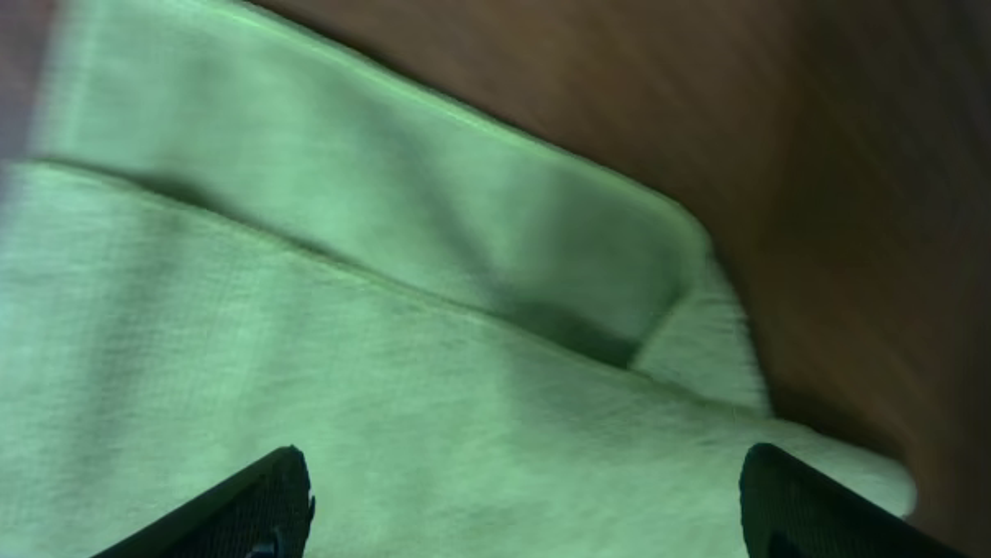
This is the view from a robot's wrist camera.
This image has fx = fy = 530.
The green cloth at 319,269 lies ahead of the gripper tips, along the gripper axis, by 8 cm.
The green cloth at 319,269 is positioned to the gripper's left.
